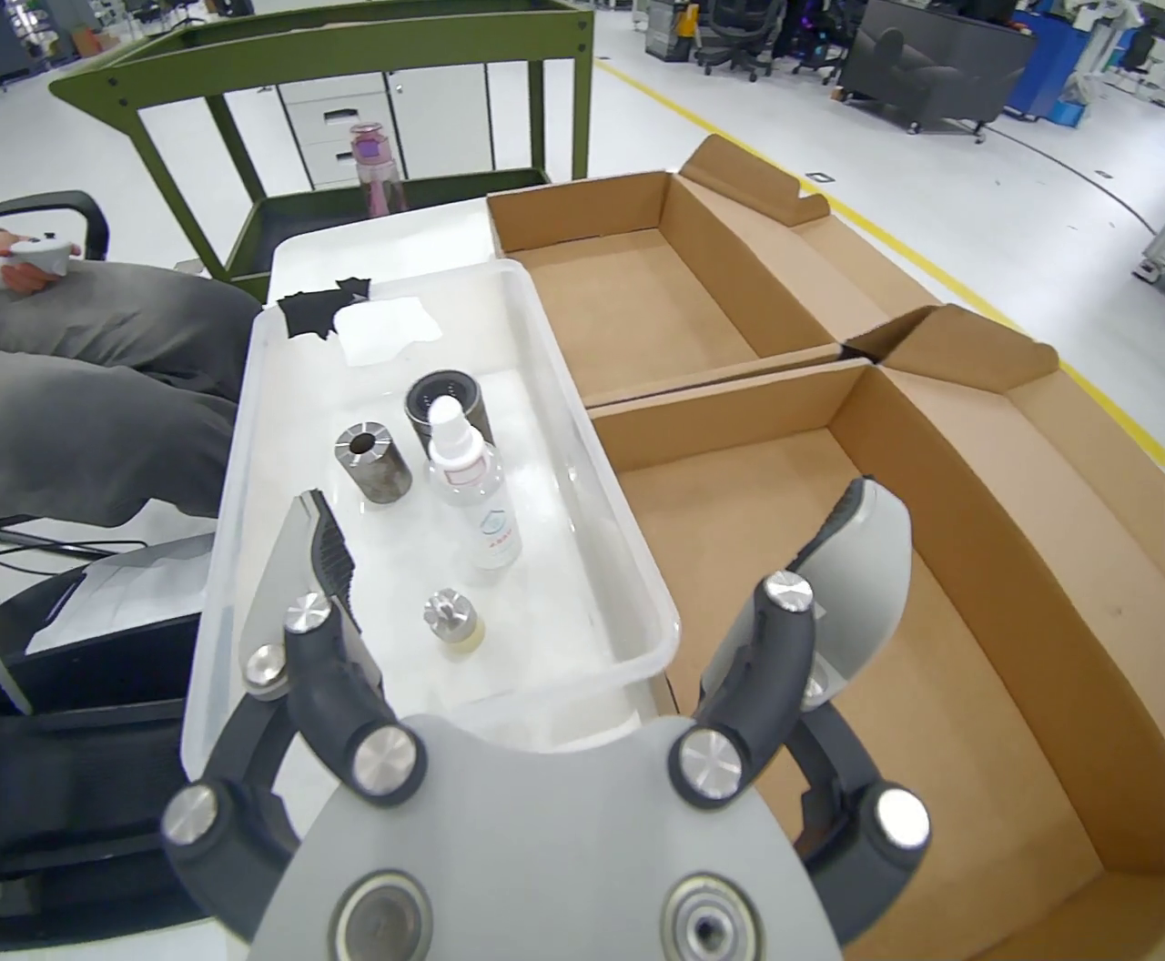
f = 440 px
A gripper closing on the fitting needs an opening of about twenty-six millimetres.
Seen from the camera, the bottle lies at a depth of two hundred twenty-four millimetres.
